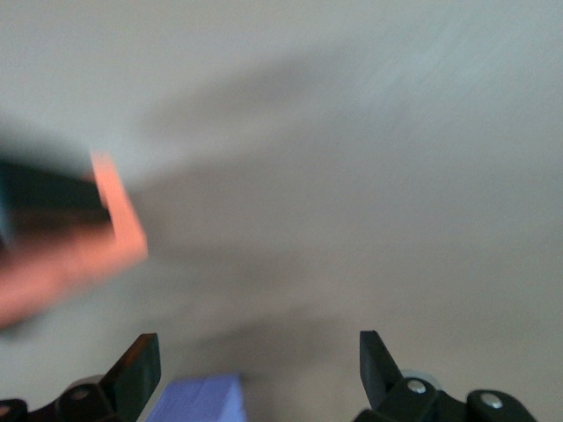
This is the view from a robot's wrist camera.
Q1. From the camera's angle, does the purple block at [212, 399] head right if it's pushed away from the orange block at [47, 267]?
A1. yes

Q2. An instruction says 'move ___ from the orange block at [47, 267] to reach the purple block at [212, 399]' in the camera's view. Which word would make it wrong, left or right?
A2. left

